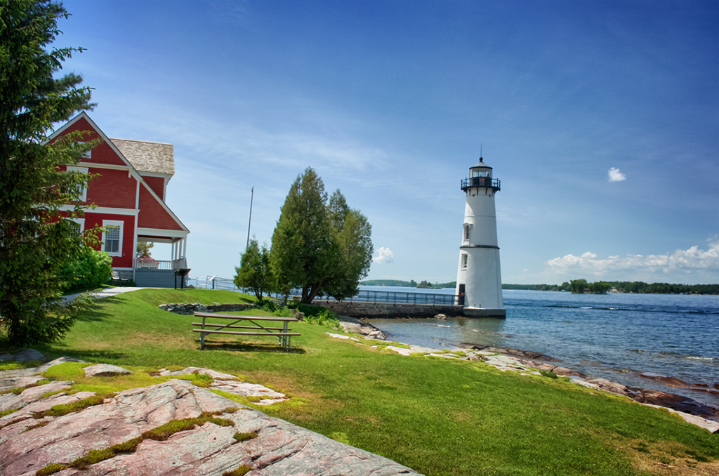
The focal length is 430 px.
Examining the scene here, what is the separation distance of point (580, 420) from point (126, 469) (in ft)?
26.1

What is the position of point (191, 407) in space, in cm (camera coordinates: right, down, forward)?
(-211, 213, 539)

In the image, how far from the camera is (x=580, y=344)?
30156 mm

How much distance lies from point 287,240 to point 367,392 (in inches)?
878

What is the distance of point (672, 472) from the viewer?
6441 mm

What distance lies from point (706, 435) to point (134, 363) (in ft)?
39.3

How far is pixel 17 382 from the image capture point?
645 cm

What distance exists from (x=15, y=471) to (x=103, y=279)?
64.3ft

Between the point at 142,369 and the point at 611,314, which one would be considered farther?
the point at 611,314

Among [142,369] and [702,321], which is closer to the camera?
[142,369]

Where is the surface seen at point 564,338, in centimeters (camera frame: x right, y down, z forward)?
(1601, 780, 3347)

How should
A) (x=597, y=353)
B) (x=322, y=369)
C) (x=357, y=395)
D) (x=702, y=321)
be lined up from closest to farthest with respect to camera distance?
(x=357, y=395), (x=322, y=369), (x=597, y=353), (x=702, y=321)

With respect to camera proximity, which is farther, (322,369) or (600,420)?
(322,369)

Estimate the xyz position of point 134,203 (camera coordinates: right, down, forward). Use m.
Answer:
(-13.78, -2.09, 26.28)

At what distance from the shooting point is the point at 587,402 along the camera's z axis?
10078 millimetres

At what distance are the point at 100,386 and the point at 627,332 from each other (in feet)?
146

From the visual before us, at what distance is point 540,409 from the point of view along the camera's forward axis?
8.82m

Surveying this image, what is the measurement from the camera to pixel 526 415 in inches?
325

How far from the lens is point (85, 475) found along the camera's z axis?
12.9 feet

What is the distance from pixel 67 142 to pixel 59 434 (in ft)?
27.3

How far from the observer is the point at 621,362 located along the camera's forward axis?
906 inches

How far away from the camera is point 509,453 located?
632cm

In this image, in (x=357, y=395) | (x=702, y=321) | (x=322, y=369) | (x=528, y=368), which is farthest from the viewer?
(x=702, y=321)
